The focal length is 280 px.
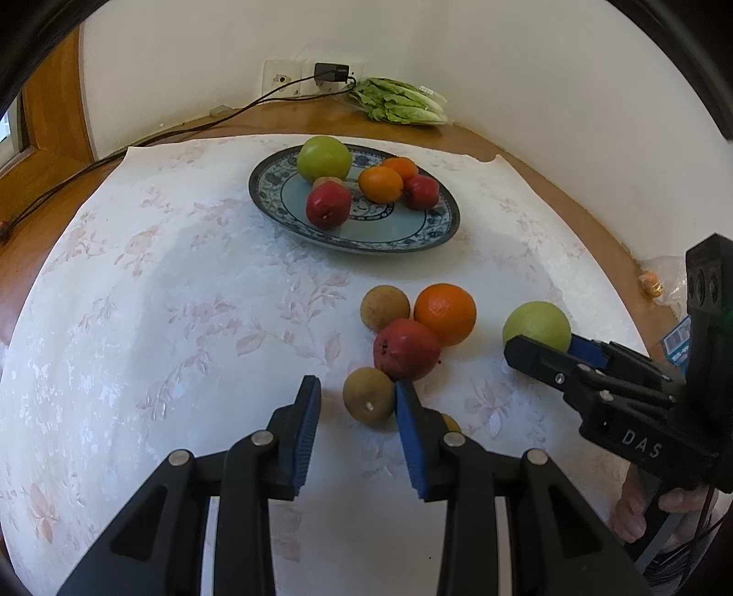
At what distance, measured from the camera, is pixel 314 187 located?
0.188 metres

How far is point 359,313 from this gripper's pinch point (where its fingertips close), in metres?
0.044

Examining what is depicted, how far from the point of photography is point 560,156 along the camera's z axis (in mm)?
437

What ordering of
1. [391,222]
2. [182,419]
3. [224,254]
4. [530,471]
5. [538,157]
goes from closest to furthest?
[530,471], [182,419], [224,254], [391,222], [538,157]

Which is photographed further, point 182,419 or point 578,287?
point 578,287

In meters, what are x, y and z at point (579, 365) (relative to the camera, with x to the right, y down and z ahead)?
(0.106, 0.025, 0.100)

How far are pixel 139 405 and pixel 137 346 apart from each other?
0.034 meters

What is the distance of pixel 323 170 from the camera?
0.199 m

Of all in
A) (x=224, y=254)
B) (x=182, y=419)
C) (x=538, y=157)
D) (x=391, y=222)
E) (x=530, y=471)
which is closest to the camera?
(x=530, y=471)

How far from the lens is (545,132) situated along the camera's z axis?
42.9 cm

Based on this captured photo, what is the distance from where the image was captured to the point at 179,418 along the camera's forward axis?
0.104m

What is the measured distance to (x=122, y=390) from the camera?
0.334 ft

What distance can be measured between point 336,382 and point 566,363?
116mm

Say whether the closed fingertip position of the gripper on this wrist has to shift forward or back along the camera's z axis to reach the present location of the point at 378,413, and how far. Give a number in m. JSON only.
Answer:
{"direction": "back", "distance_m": 0.022}

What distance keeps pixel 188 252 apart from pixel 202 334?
67 millimetres

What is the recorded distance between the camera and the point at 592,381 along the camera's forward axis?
8.9 centimetres

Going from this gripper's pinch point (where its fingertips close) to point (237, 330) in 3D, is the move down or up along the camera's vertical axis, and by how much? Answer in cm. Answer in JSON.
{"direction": "up", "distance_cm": 2.5}

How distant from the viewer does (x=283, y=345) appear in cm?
13.8

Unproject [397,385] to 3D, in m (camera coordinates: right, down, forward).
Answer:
(0.017, 0.030, 0.112)

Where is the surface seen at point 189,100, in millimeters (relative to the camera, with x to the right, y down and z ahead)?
(-282, -361, 308)

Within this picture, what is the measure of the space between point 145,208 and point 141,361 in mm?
151

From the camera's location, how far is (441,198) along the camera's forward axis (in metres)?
0.234

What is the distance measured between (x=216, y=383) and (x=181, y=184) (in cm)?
20.4

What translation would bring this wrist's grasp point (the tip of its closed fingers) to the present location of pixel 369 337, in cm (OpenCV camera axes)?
(0.8, -2.1, 2.0)

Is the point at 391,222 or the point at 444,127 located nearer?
the point at 391,222

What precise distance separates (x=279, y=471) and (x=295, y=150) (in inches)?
10.46

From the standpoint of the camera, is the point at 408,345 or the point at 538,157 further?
the point at 538,157
